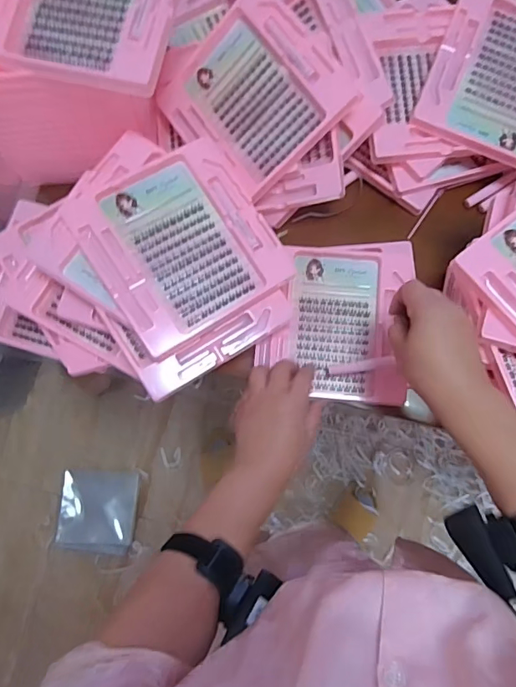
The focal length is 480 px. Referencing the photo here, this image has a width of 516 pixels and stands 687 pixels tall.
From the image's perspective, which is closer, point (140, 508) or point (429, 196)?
point (429, 196)

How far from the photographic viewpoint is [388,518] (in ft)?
4.33

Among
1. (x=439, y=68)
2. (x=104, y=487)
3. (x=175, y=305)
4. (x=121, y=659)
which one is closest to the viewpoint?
(x=121, y=659)

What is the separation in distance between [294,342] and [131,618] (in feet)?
1.17

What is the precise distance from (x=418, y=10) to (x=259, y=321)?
1.492 feet

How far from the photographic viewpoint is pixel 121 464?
4.592ft

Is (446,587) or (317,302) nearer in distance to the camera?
(446,587)

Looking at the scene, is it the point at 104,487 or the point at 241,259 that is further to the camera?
the point at 104,487

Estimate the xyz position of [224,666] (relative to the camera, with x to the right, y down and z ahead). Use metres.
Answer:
(-0.022, 0.216, 0.314)

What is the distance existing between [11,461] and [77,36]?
4.297 ft

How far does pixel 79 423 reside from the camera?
148.0 cm

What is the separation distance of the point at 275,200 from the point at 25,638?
145.9 centimetres

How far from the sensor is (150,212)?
553mm

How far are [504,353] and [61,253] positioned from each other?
1.581ft

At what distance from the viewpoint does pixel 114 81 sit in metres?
0.49

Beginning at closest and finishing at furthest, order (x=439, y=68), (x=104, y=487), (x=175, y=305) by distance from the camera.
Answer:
1. (x=175, y=305)
2. (x=439, y=68)
3. (x=104, y=487)

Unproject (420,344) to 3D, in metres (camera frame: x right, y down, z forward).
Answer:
(0.150, 0.001, 0.436)

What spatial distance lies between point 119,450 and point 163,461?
0.13 metres

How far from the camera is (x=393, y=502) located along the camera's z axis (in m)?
1.33

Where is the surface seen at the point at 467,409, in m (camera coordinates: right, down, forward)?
(0.180, 0.057, 0.402)

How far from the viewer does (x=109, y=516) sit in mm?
1334

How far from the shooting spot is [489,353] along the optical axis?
47.8 centimetres

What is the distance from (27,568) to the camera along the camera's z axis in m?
1.39
